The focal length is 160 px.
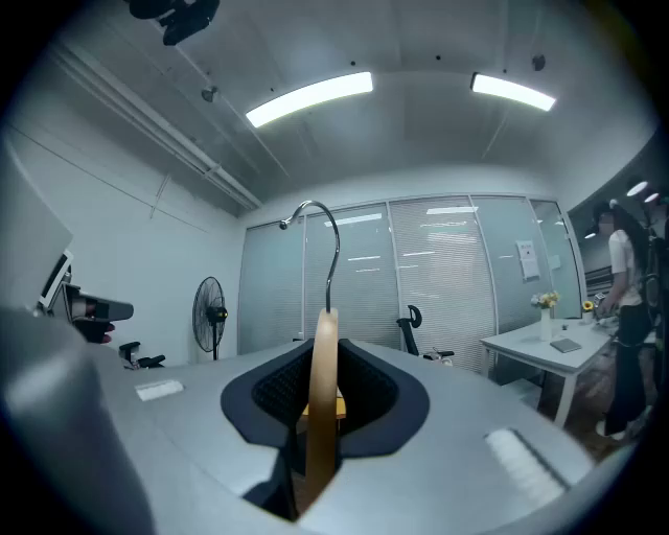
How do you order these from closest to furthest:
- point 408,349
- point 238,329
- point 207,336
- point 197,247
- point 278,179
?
point 408,349 → point 207,336 → point 197,247 → point 238,329 → point 278,179

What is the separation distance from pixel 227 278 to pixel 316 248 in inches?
55.34

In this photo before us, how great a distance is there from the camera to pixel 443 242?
147.6 centimetres

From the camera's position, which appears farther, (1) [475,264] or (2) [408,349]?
(1) [475,264]

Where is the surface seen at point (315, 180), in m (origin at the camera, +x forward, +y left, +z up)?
(2.096, 0.257, 1.204)

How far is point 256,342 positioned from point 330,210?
193.9 centimetres

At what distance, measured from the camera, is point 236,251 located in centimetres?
222.5

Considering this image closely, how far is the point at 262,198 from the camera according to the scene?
232.0cm

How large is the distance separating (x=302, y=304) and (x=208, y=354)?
1.432 m

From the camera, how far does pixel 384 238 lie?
1.666 metres

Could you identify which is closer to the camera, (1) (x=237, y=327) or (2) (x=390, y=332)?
(2) (x=390, y=332)

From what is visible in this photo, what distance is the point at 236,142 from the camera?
65.83 inches

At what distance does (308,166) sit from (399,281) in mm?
2083

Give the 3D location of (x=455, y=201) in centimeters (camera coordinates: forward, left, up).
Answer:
(152.0, -143.7, 74.7)

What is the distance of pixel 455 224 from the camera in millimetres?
1476

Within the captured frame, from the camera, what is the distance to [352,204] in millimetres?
1837

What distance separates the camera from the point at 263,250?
2091 mm

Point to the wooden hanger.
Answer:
(322, 402)
